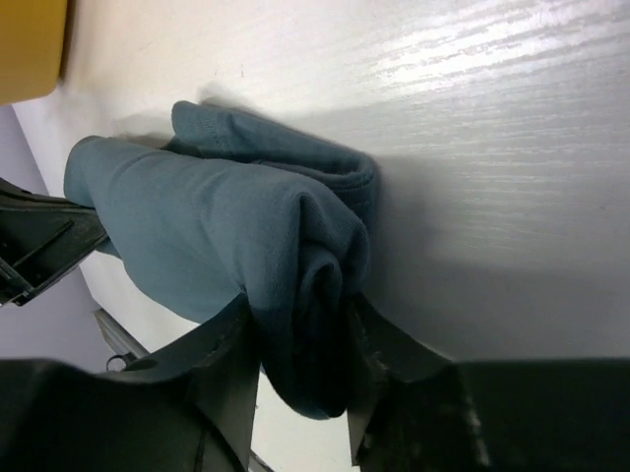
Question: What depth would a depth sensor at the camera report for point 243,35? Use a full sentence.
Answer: The camera sees point 243,35 at a depth of 14.4 cm.

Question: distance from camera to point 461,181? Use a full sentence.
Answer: Along the camera's viewing axis, point 461,181 is 10.4 cm out.

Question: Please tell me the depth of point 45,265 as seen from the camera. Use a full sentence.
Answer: By my estimate, point 45,265 is 28.3 cm from the camera.

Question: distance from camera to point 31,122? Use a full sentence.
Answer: The distance between the lens and point 31,122 is 50.9 cm.

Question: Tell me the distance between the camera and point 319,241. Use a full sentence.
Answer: The distance between the lens and point 319,241 is 11.8 cm.

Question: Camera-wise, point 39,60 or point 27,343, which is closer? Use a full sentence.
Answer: Comparing point 39,60 with point 27,343, the nearer to the camera is point 39,60.

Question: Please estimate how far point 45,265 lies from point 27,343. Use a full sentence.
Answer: The straight-line distance between point 45,265 and point 27,343 is 55.0 cm.

